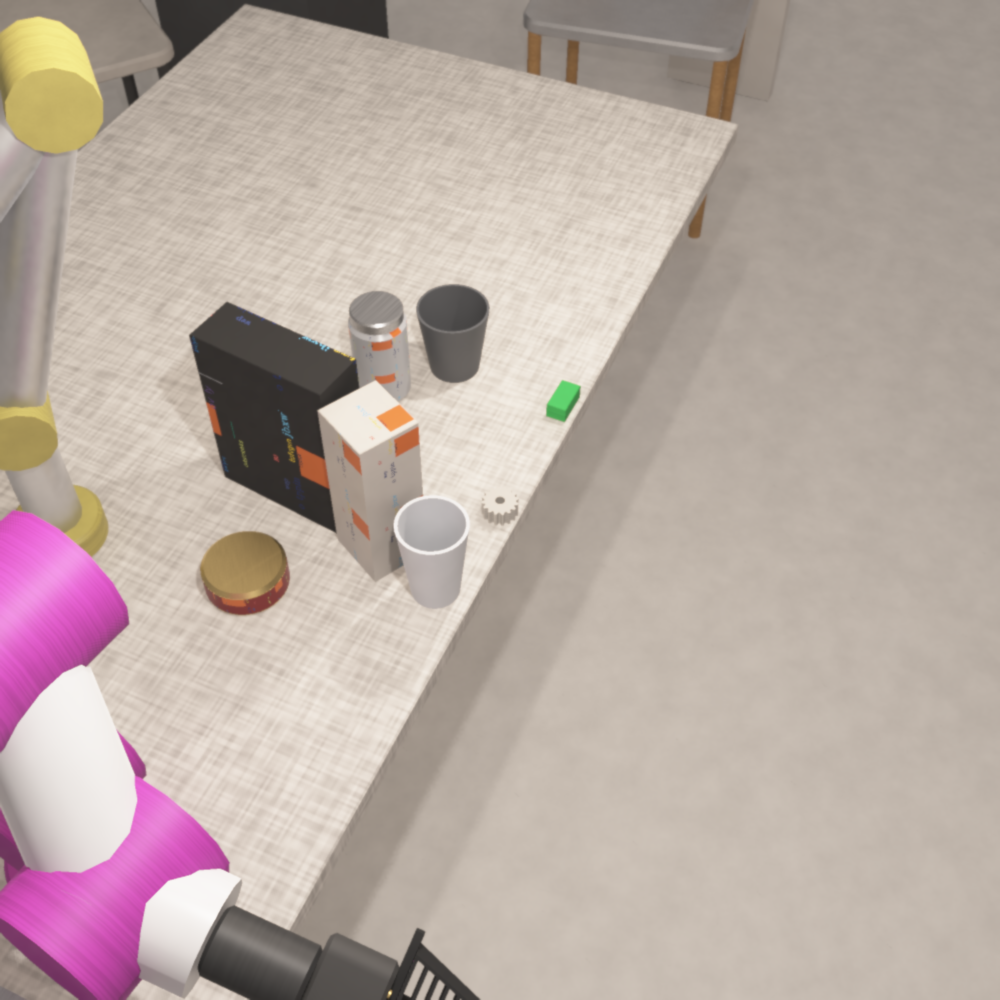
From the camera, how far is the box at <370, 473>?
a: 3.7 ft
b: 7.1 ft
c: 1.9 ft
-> a: 3.7 ft
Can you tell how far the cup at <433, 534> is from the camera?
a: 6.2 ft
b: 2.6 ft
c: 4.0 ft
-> c: 4.0 ft
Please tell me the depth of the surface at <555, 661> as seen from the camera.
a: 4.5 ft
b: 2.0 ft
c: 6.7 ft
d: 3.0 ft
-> c: 6.7 ft
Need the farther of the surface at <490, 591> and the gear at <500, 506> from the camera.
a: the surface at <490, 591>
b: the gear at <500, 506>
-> a: the surface at <490, 591>
